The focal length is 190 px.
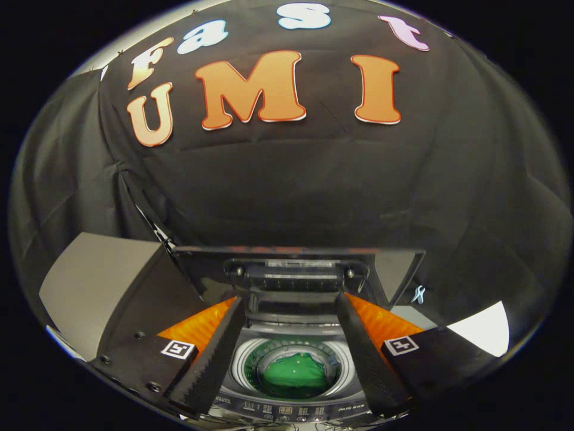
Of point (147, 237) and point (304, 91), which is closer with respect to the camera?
point (304, 91)

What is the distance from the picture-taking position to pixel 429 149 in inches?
21.54

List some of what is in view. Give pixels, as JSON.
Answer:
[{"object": "top-loading washing machine", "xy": [292, 412]}, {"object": "round drum", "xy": [250, 364]}, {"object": "green garment", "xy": [295, 374]}]

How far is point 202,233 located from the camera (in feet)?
3.177

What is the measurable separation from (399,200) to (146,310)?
0.882m

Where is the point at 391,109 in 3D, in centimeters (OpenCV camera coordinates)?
(35.9, -42.8, 49.5)

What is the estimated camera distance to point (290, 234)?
2.836ft

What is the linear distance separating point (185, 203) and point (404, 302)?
1480mm

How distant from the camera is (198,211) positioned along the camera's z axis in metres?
0.870

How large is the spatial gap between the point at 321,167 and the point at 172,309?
659 millimetres

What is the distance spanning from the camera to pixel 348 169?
0.656 m

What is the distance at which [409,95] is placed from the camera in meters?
0.442

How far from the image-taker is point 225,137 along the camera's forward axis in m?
0.634

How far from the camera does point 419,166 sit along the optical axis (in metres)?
0.598

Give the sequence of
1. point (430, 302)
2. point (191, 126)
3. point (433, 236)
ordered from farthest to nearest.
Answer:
point (430, 302) > point (433, 236) > point (191, 126)

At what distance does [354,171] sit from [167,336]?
2.345 ft

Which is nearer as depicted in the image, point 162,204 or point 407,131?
point 407,131

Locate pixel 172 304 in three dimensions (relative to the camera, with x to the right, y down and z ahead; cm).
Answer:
(-22.6, 19.8, 28.7)
